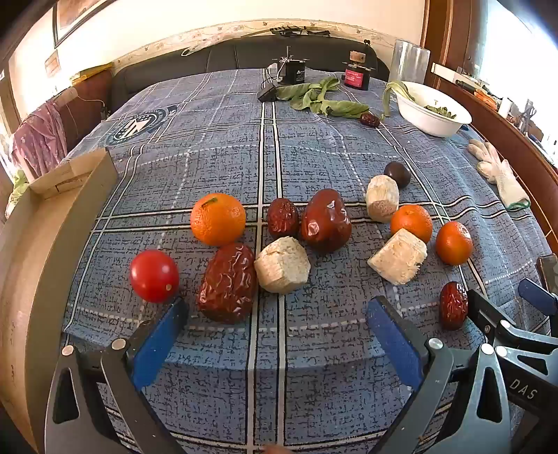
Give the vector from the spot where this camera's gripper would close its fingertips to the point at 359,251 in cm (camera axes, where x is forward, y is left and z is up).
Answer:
(0.2, -5.3, 2.4)

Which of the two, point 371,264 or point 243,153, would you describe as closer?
point 371,264

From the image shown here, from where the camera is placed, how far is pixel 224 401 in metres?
0.080

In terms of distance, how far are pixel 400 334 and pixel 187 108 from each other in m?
0.393

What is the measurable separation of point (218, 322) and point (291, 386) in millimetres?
48

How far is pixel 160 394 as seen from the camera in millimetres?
77

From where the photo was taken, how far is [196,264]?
0.128 metres

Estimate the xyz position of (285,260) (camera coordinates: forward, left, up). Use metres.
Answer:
(0.105, -0.004, -0.012)

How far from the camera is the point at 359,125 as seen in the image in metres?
0.240

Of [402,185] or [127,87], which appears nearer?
[402,185]

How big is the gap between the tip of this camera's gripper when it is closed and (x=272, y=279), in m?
0.032

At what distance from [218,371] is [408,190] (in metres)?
0.202

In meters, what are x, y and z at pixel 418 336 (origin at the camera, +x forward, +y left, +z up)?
(0.064, -0.056, -0.040)

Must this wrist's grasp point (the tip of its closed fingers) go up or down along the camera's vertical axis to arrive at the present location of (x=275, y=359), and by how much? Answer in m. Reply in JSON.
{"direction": "down", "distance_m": 0.027}

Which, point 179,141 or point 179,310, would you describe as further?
point 179,141

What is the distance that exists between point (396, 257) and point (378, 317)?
3.4cm

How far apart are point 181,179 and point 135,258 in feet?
0.327

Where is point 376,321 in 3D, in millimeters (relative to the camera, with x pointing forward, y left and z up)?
(93, -49, -43)

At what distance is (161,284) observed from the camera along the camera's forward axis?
0.323ft

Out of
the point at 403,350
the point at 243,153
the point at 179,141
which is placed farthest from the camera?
the point at 179,141

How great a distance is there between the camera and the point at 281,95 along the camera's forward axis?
0.288m

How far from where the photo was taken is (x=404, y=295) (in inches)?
4.41

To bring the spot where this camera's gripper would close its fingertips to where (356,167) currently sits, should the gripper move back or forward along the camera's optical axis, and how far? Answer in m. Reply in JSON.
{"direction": "forward", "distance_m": 0.057}

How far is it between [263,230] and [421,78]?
1.561 feet

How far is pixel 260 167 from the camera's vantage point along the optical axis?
18.0 cm

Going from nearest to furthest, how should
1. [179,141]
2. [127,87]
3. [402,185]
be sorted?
[402,185], [179,141], [127,87]

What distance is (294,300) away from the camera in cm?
11.4
